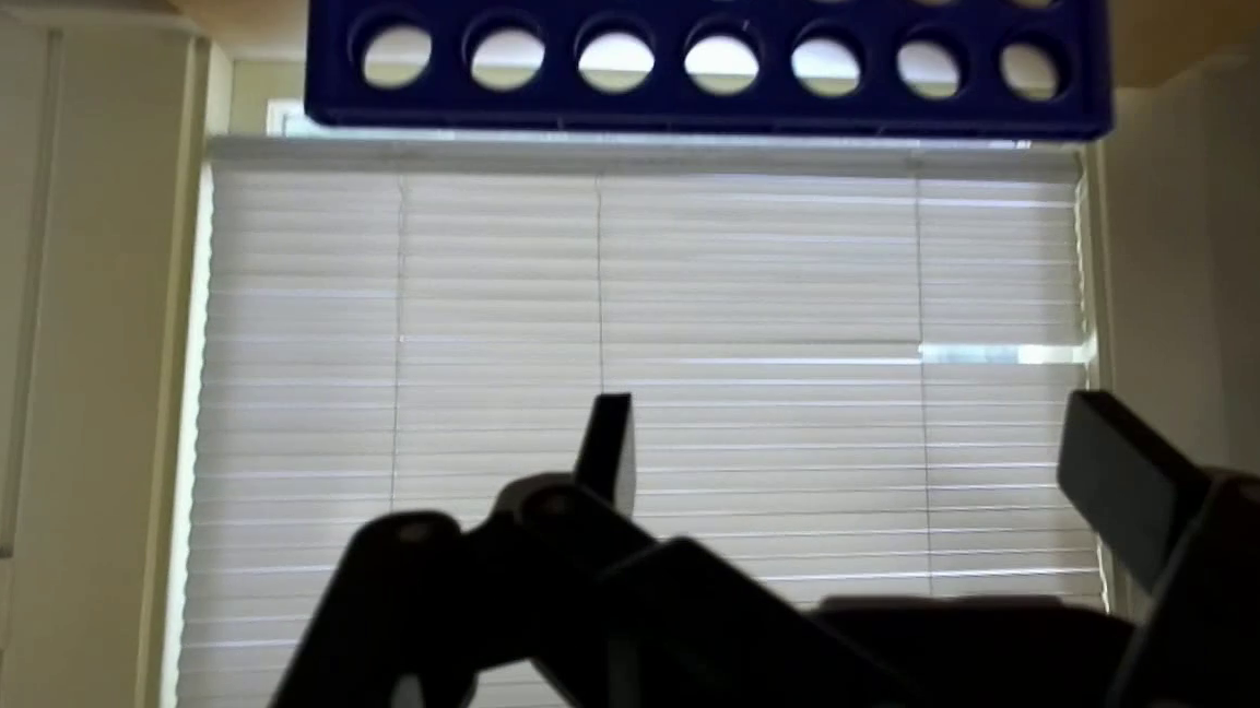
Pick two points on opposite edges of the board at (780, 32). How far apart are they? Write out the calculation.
Physical size ≈ 25.7 cm
Endpoints: (307, 32), (1108, 32)
Apparent size = 1108 − 307 = 801 px
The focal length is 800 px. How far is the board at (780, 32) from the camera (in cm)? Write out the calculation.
Depth = focal length × physical size ÷ apparent size = 800 × 25.7 ÷ 801 = 25.7 cm
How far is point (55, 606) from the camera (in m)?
0.697
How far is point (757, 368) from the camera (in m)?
0.800
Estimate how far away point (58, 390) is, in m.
0.720
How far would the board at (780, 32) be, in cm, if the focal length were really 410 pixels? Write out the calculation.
Depth = focal length × physical size ÷ apparent size = 410 × 25.7 ÷ 801 = 13.2 cm
